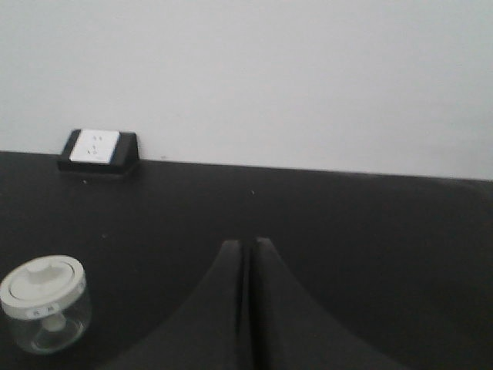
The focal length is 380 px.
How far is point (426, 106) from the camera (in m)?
0.79
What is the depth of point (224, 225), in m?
0.66
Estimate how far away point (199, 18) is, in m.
0.74
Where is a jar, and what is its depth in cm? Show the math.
Location: (43, 294)
Edges: (37, 258), (55, 351)
Size in pixels = √((55 − 37)² + (351 − 258)²) = 95 px
Physical size ≈ 10.3 cm
Depth = focal length × physical size ÷ size in pixels = 380 × 10.3 ÷ 95 = 41.2 cm
